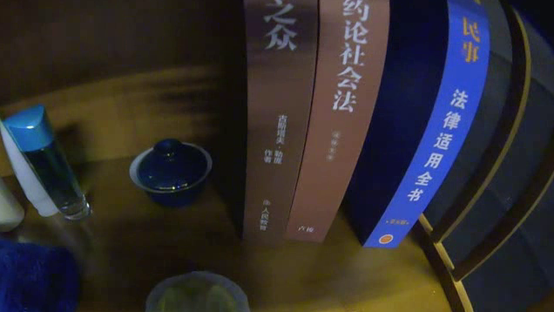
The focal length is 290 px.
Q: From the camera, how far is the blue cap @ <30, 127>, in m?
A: 0.156 m.
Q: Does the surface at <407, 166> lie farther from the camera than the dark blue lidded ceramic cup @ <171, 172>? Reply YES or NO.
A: NO.
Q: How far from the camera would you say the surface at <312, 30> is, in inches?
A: 5.2 in.
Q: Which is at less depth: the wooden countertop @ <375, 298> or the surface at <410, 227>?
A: The wooden countertop @ <375, 298>.
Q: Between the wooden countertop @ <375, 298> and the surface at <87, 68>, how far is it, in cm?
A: 36.5 cm.
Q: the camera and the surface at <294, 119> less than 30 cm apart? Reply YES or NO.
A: YES.
